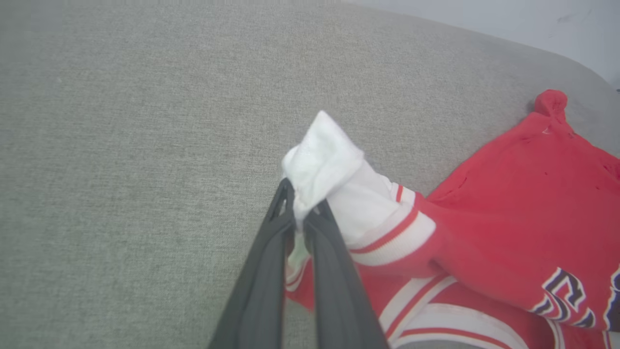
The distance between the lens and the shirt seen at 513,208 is 195 millimetres.
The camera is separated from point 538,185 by 215 millimetres.
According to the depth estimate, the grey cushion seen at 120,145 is 171 millimetres from the camera.
